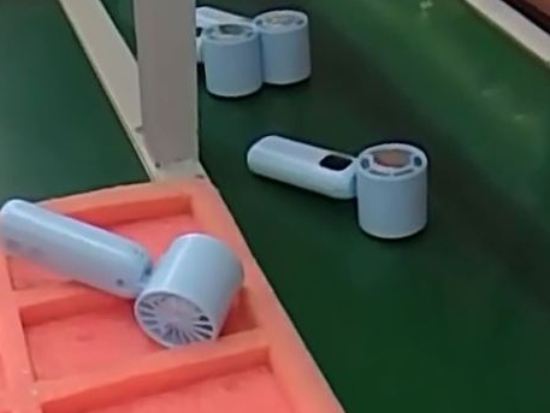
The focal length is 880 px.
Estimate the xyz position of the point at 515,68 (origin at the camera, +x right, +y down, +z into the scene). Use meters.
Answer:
(0.288, -0.165, 1.057)

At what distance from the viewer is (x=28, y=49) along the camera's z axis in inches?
37.51

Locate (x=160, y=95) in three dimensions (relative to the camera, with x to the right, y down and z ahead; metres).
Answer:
(-0.157, -0.151, 1.226)

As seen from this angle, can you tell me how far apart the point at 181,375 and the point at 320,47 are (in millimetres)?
461

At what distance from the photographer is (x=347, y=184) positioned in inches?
27.56

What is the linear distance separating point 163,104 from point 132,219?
1.946 ft

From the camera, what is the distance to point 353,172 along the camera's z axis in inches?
27.04

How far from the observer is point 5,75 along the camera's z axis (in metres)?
0.919

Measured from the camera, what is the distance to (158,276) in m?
0.544

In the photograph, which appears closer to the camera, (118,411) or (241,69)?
(118,411)

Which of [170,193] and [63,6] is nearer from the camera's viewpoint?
[170,193]

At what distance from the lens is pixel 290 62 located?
870 millimetres

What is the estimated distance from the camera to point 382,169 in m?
0.663

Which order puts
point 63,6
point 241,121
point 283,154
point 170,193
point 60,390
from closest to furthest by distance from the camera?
1. point 60,390
2. point 170,193
3. point 283,154
4. point 241,121
5. point 63,6

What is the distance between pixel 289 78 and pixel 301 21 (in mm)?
59

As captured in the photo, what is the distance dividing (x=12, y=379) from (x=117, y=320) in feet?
0.271

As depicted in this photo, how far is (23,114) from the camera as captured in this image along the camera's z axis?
2.848ft

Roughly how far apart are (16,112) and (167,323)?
41.1 cm

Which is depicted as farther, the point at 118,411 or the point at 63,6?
the point at 63,6

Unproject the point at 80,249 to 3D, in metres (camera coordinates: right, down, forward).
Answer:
(-0.122, 0.027, 0.553)

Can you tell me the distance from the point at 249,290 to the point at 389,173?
151 mm

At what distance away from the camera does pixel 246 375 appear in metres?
0.538

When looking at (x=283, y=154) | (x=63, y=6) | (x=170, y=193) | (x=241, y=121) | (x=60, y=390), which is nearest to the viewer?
(x=60, y=390)
